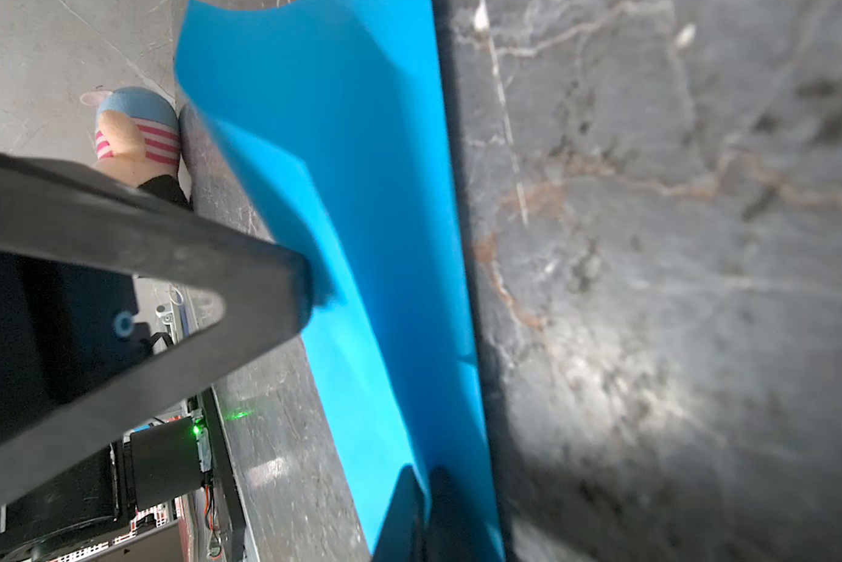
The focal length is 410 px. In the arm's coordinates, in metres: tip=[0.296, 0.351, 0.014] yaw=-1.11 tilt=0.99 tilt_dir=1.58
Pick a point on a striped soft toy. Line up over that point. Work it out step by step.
Striped soft toy: pixel (139, 135)
Spot straight below the gripper: (439, 476)
Offset right in the image ≈ -0.402 m
Offset up in the image ≈ 0.126 m
Image right, in the arm's axes = (cos(yaw), sin(yaw)) = (cos(-1.11), sin(-1.11)) = (0.445, -0.896)
Image up, in the arm's axes = (-sin(yaw), cos(yaw)) = (0.896, 0.445)
Move = offset right × image right + offset up × image up = -0.402 × (0.445, -0.896) + 0.126 × (0.896, 0.445) = (-0.066, 0.416) m
New position = tip + move = (0.296, 0.351) + (-0.066, 0.416) = (0.230, 0.767) m
Length of the move = √((-0.066)² + 0.416²) = 0.421 m
Lined up already (within 0.02 m)? 0.421 ≥ 0.02, so no
